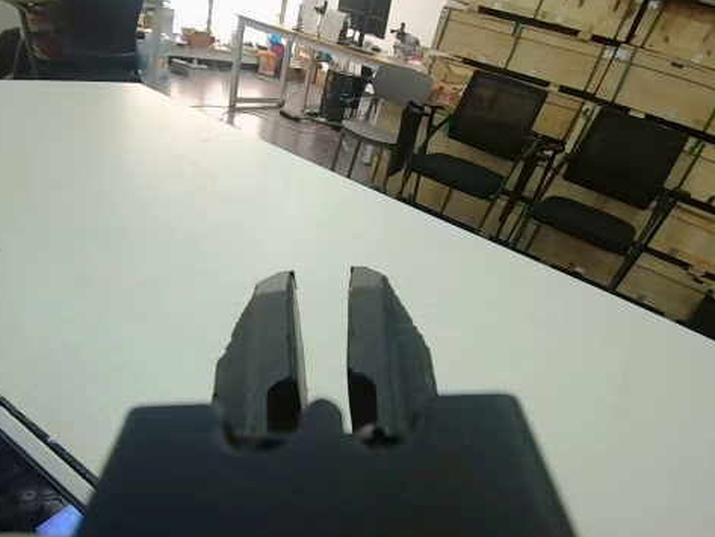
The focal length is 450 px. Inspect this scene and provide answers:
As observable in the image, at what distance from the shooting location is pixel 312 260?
446mm

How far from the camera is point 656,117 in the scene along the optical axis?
249.5 centimetres

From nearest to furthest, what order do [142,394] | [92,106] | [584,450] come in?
[142,394] → [584,450] → [92,106]

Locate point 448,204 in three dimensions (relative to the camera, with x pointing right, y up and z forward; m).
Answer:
(0.573, 0.399, 2.919)

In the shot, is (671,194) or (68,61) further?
(671,194)

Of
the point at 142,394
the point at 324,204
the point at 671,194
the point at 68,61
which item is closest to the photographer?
the point at 142,394

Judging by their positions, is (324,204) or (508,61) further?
(508,61)

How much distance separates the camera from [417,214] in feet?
2.156

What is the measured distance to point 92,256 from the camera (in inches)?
13.54

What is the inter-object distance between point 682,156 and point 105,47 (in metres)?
2.945

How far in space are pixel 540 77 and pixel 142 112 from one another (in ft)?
9.191

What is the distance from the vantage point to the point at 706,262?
2.458 metres

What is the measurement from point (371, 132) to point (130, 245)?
95.69 inches

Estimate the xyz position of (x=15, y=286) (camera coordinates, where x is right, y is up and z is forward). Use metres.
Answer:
(-0.229, -0.012, 0.287)

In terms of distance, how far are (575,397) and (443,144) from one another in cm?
268.4

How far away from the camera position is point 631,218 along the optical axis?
249.7 cm

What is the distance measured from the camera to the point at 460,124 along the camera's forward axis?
2.751 metres

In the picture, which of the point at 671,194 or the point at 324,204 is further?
the point at 671,194

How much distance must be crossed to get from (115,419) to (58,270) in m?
0.155

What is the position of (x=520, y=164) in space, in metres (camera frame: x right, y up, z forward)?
(0.919, 0.585, 2.639)

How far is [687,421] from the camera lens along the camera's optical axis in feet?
1.228

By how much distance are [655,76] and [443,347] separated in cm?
278.7

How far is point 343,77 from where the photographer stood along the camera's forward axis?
4411 mm
